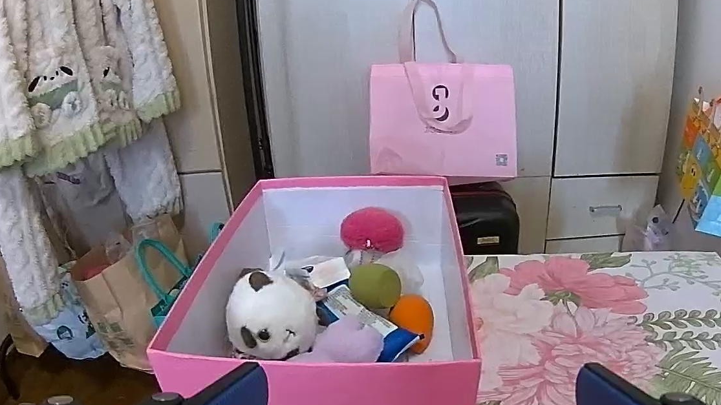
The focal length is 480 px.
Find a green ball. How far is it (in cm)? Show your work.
Position in the image: (373, 283)
Endpoints: (348, 284), (401, 286)
Size in the image = √((401 − 348)² + (286 − 284)²) = 53 px
True size ≈ 4.6 cm
Distance = focal length × true size / size in the image = 480 × 4.6 / 53 = 41.7 cm
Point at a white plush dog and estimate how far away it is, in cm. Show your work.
Position in the image: (269, 314)
Endpoints: (225, 314), (316, 314)
Size in the image = 316 − 225 = 91 px
True size ≈ 7.1 cm
Distance = focal length × true size / size in the image = 480 × 7.1 / 91 = 37.5 cm
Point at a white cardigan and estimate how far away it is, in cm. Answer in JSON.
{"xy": [64, 50], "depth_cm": 68.6}
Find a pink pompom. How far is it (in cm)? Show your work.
Position in the image: (373, 227)
Endpoints: (341, 225), (403, 232)
Size in the image = √((403 − 341)² + (232 − 225)²) = 62 px
True size ≈ 6.3 cm
Distance = focal length × true size / size in the image = 480 × 6.3 / 62 = 48.8 cm
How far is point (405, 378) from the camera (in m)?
0.262
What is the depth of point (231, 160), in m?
1.255
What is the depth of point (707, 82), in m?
0.975
